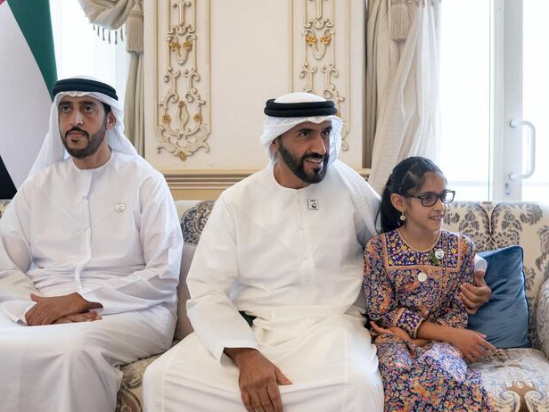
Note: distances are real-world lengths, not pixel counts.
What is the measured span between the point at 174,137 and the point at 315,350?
5.89ft

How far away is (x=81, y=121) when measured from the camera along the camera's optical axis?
261 centimetres

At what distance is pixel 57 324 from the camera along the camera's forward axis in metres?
2.32

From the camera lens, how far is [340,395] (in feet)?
6.04

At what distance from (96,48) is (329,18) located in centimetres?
165

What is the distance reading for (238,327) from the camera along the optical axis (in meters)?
2.09

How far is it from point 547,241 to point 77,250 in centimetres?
192

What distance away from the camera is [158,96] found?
348cm

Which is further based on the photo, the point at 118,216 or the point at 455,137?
the point at 455,137

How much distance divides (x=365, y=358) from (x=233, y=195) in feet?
2.53

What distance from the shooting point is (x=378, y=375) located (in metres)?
1.94

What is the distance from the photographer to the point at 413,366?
193cm

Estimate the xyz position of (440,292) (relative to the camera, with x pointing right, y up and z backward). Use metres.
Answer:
(0.57, -0.30, -2.19)

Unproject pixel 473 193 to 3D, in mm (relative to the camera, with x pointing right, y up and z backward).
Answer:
(1166, 76, -3721)

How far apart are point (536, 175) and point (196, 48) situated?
2.05 metres

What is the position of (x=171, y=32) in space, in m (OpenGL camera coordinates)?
(-0.55, 0.93, -3.45)

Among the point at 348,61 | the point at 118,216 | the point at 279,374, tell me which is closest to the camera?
the point at 279,374

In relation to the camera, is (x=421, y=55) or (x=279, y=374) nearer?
(x=279, y=374)

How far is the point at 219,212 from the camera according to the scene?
7.72 feet

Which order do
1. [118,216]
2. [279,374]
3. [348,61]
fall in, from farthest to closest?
[348,61] → [118,216] → [279,374]

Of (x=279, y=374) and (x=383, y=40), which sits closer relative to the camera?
(x=279, y=374)

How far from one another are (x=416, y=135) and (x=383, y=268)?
4.31ft

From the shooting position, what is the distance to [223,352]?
205 centimetres
